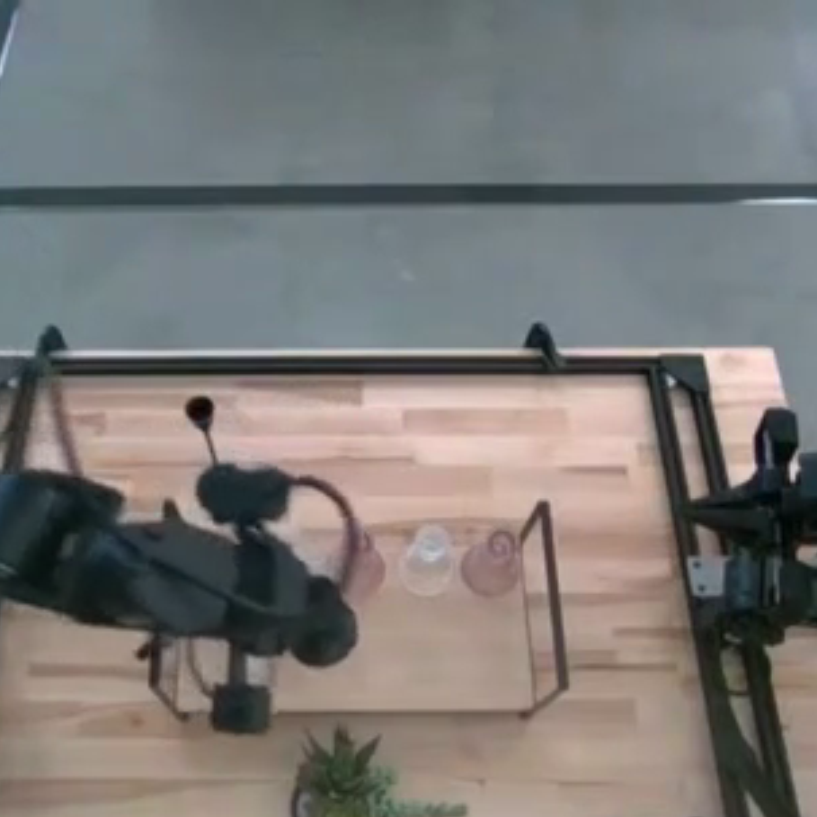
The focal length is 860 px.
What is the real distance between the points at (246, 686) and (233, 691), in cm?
1.1
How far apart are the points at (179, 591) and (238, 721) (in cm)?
13.3
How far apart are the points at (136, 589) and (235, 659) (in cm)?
14.8
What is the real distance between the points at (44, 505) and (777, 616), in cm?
60.0
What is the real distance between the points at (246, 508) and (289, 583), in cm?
8.7
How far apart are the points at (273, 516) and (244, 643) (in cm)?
9.0
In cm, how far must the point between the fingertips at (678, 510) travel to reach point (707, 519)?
2.7
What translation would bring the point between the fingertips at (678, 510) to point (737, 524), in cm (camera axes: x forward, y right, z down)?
-3.1, 3.9, 1.1
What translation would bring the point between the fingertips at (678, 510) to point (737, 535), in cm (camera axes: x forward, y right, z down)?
-1.0, 4.9, 2.2
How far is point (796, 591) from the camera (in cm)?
70.0
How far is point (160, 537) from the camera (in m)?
0.477
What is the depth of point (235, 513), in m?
0.617
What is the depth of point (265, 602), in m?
0.527
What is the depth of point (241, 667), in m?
0.593
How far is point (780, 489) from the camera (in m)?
0.747
